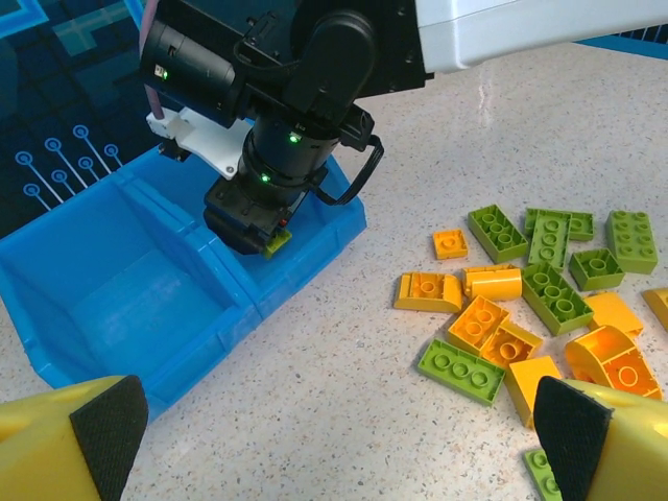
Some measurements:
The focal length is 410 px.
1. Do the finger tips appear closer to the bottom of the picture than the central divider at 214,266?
yes
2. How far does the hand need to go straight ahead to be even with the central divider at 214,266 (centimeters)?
approx. 23.3 cm
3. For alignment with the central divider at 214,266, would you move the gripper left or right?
left
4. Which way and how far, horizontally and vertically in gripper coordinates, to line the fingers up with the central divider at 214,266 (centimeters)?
left 10.8 cm and down 9.7 cm
